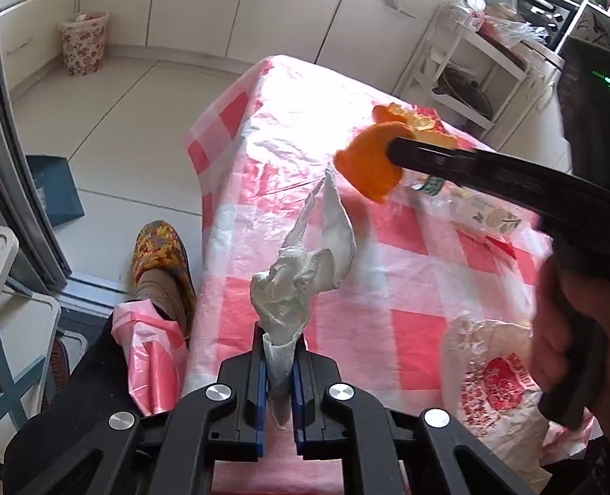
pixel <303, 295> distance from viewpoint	10.4 cm
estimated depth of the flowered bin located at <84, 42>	78.4 cm
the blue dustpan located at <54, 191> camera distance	58.4 cm
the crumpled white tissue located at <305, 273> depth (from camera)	10.6 cm
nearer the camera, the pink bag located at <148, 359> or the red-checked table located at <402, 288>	the pink bag
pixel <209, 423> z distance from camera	6.5 cm
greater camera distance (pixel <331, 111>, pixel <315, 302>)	pixel <331, 111>
